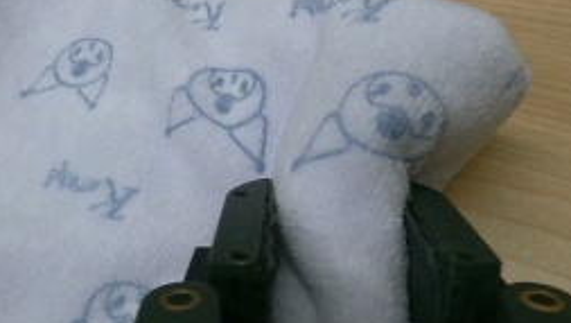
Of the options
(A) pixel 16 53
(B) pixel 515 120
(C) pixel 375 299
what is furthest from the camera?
(A) pixel 16 53

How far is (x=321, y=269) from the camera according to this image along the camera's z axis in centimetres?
7.7

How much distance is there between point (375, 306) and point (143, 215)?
0.150 feet

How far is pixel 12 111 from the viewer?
0.124m

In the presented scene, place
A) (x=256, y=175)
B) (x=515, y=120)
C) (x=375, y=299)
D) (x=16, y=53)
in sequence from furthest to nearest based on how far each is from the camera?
(x=16, y=53)
(x=515, y=120)
(x=256, y=175)
(x=375, y=299)

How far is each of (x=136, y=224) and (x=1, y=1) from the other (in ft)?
0.334

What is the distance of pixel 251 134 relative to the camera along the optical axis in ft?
0.317

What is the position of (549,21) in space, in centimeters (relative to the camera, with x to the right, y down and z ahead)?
(7.1, -3.8, 13.3)

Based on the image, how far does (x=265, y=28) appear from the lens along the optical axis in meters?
0.105

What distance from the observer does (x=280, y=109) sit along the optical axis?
9.7cm

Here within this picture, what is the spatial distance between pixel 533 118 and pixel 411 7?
0.172 feet

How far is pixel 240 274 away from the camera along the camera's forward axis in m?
0.069

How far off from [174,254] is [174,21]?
0.203ft

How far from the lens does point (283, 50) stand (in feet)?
0.330

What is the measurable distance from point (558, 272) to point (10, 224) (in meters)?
0.112

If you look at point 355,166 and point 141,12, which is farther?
point 141,12

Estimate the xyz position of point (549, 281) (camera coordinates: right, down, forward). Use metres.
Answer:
(0.055, 0.025, 0.100)

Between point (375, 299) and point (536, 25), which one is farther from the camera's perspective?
point (536, 25)

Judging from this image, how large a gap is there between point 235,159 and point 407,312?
42 millimetres

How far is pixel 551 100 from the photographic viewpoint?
0.121m

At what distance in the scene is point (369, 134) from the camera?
0.080 metres

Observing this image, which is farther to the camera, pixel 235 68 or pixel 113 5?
pixel 113 5

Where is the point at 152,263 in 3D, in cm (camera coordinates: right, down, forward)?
(-2.4, 1.8, 8.7)
